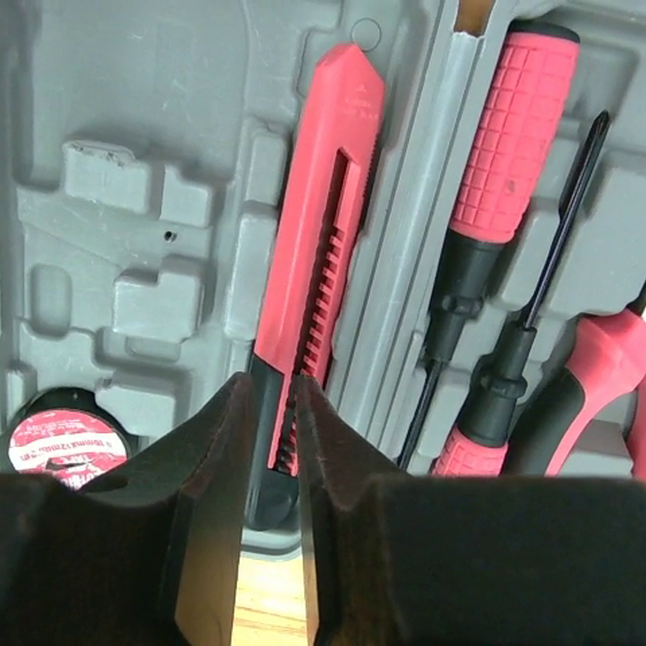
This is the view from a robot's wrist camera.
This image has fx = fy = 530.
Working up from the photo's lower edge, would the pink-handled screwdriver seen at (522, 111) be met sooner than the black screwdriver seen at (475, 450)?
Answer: no
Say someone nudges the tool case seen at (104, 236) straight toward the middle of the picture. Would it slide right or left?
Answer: right
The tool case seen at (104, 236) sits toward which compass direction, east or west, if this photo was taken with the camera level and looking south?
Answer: east
